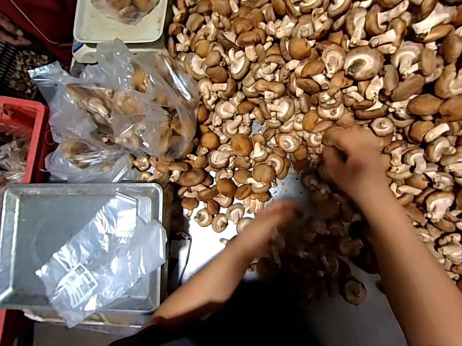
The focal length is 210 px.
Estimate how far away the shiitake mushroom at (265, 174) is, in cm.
47.0
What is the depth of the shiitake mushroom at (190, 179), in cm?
48.8
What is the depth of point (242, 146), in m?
0.465
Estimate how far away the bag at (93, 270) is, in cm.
41.6
